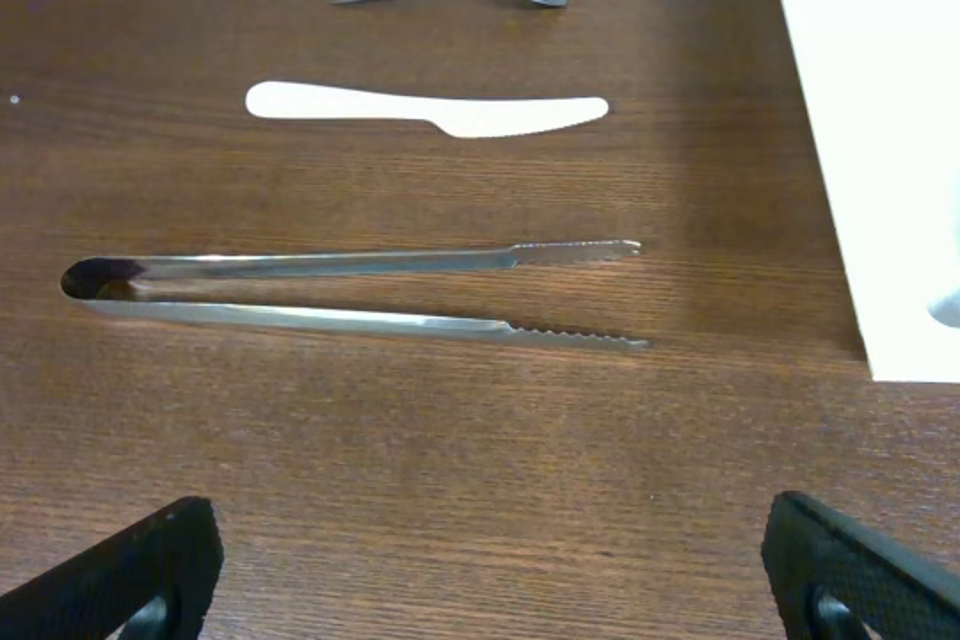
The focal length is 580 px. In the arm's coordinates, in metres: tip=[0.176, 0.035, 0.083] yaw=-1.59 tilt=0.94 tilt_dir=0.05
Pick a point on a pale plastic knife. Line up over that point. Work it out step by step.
Pale plastic knife: pixel (290, 100)
Where the gripper would land: (522, 570)
Error right in the picture ~ -0.113 m
Error up in the picture ~ 0.214 m
Picture right, in the arm's axes = (cos(yaw), sin(yaw)) = (cos(-1.59), sin(-1.59)) = (-0.019, -1.000)
Picture up, in the arm's axes = (-sin(yaw), cos(yaw)) = (1.000, -0.019)
Move = error right * picture right + error up * picture up = -0.113 * (-0.019, -1.000) + 0.214 * (1.000, -0.019) = (0.216, 0.109) m
Target = tip + move = (0.176, 0.035) + (0.216, 0.109) = (0.392, 0.144) m
Length of the move = sqrt(0.216**2 + 0.109**2) = 0.242 m
Lined up before moving (within 0.02 m)? 0.242 >= 0.02, so no
